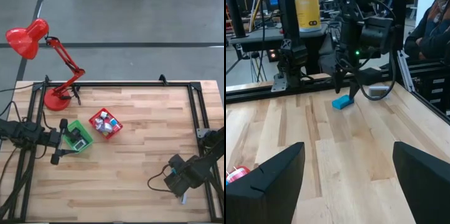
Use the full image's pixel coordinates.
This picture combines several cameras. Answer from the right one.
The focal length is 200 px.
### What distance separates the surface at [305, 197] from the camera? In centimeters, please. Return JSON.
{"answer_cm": 33.1}

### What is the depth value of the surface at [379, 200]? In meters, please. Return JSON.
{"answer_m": 0.317}

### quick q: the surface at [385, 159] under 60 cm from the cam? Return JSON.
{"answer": true}

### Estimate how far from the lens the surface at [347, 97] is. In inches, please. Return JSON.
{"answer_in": 24.1}

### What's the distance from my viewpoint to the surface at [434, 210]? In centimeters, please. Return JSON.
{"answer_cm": 7.2}

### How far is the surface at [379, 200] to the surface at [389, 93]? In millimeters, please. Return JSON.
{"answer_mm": 400}

